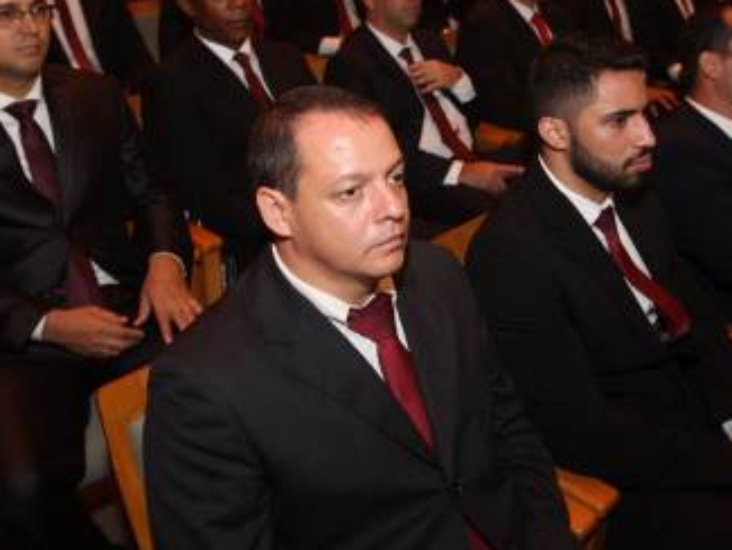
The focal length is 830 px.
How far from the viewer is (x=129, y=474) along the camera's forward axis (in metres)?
1.55

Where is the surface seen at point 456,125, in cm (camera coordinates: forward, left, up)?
(391, -44, 73)

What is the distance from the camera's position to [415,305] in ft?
5.40

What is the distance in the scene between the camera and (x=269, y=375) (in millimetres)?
1442

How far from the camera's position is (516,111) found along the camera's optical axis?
4.14m

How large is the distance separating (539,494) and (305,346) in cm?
58

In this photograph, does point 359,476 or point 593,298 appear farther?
point 593,298

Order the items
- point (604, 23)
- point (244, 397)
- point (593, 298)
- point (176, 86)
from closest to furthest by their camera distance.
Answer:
point (244, 397) < point (593, 298) < point (176, 86) < point (604, 23)

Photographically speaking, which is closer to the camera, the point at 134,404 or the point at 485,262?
the point at 134,404

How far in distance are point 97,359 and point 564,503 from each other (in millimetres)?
1333

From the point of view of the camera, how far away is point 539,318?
6.32 feet

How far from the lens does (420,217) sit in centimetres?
361

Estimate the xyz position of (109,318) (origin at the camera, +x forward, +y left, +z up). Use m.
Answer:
(2.23, 0.67, -0.11)

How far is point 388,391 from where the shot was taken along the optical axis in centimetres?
152

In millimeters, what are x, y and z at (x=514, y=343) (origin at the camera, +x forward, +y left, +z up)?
(1977, -354, -156)

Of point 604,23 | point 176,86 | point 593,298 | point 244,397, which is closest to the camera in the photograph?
point 244,397

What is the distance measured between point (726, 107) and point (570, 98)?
2.79 feet

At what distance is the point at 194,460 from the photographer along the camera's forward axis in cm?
139

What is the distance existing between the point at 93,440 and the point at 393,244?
1.21 meters

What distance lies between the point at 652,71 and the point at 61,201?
4491 mm

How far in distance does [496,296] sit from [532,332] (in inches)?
4.6

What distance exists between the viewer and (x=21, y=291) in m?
2.41

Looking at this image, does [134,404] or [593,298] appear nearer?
[134,404]
